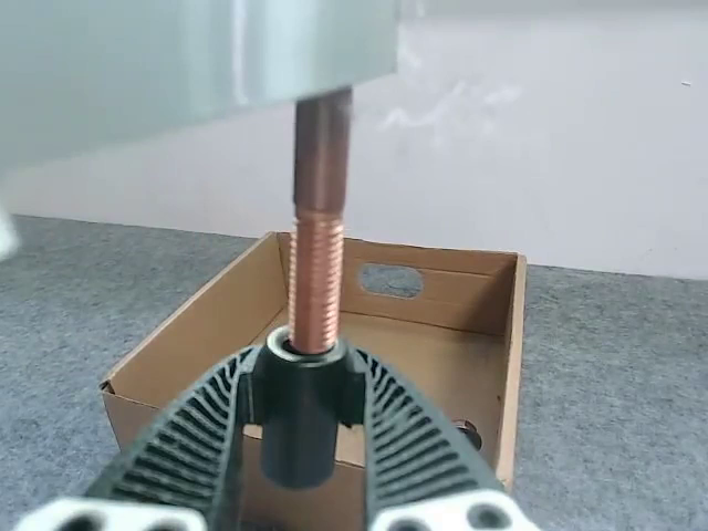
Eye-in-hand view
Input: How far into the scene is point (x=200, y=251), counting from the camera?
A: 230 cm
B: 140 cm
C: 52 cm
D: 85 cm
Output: C
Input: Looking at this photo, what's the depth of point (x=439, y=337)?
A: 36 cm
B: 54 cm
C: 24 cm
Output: A
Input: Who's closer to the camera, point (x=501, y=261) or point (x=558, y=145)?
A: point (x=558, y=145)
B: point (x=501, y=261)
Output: B
